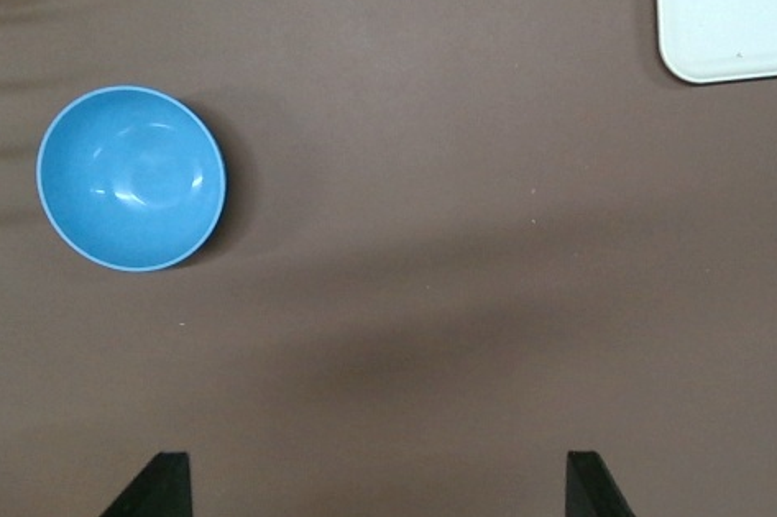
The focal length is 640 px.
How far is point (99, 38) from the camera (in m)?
0.49
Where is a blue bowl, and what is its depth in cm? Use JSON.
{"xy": [132, 178], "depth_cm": 49.5}
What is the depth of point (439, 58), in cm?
50.0
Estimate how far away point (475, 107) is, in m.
0.51
